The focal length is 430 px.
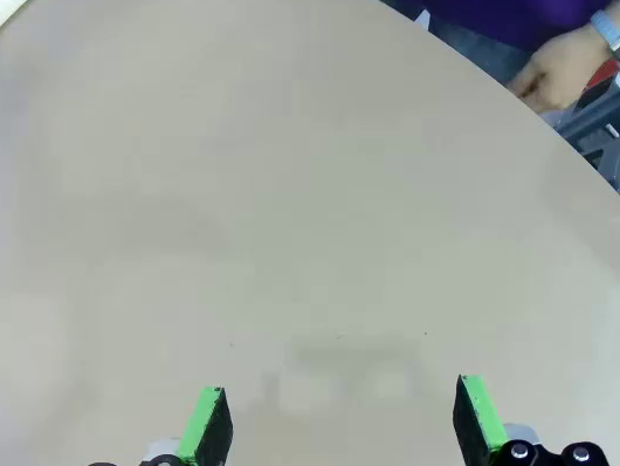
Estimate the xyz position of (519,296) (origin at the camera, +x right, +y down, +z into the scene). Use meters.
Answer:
(0.157, 0.046, 0.290)

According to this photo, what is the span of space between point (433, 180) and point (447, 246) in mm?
47

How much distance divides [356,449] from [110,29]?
0.314 metres

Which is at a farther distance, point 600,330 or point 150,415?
point 600,330

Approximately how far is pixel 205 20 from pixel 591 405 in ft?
1.355

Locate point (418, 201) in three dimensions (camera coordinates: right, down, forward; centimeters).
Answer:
(7.4, -2.2, 28.5)

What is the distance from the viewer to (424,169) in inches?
11.45

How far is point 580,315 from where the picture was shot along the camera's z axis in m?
0.288

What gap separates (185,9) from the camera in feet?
0.872

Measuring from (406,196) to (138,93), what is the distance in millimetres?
185

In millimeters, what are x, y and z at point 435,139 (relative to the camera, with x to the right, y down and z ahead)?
(92, -69, 299)

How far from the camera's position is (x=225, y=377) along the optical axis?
0.222m

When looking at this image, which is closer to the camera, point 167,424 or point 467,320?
point 167,424

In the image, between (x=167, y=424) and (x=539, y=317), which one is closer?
(x=167, y=424)

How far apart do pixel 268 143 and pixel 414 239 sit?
0.378ft

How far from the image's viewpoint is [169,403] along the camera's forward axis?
0.205m

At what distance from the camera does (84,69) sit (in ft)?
0.753

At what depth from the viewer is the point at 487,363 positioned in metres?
0.275

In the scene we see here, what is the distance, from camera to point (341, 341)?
0.253 m

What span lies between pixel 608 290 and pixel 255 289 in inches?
11.30

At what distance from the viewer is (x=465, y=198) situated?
30.4 cm
